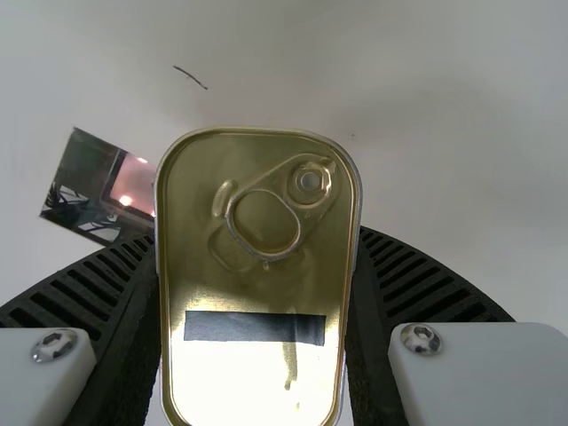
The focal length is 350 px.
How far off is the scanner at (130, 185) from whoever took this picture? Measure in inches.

about 8.3 in

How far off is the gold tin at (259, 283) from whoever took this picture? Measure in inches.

about 3.6 in

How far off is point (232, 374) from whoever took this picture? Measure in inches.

about 3.8 in

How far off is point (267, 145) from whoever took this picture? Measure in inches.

about 3.5 in

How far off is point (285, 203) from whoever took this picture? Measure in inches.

about 3.5 in

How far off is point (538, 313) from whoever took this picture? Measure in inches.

about 8.7 in

